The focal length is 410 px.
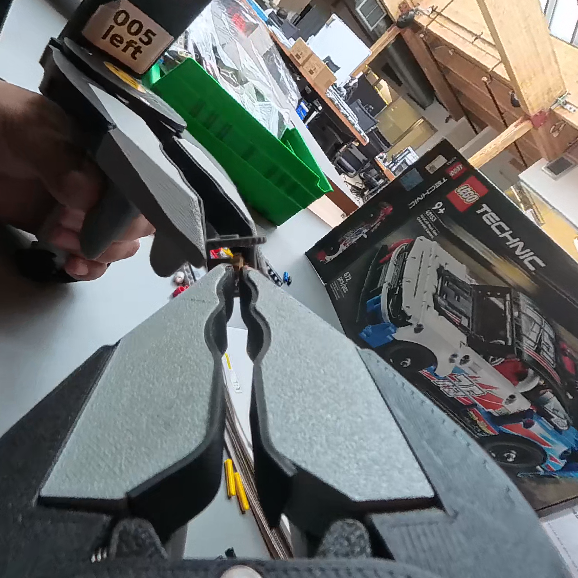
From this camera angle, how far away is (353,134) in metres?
3.425

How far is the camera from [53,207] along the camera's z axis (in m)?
0.222

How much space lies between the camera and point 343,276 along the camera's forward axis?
0.660 metres

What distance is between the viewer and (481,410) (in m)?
0.460

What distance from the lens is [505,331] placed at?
1.578ft

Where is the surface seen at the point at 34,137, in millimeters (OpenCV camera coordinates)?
(-122, -72, 186)

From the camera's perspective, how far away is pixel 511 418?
439 mm

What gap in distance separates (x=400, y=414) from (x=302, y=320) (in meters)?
0.035

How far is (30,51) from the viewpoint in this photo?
1.337 feet

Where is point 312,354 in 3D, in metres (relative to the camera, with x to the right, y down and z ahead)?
(0.005, 0.015, 0.095)

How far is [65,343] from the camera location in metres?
0.226

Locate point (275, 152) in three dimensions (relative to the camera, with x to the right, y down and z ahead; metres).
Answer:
(-0.023, -0.185, 0.574)

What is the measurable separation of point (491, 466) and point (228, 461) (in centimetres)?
22.5

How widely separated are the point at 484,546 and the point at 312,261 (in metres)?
0.642

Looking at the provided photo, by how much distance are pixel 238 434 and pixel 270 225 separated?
0.430m

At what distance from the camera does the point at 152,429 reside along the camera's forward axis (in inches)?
2.82
